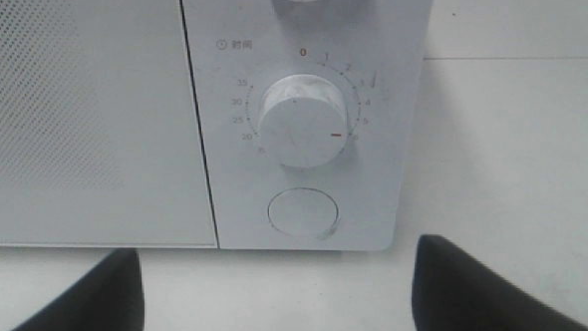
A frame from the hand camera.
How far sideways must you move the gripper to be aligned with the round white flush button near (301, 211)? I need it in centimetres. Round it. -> About 2 cm to the right.
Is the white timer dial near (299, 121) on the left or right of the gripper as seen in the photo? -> Pretty sure it's right.
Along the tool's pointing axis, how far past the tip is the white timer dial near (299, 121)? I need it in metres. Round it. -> 0.09 m along the approach axis.
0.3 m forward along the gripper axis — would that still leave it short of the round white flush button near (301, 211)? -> No
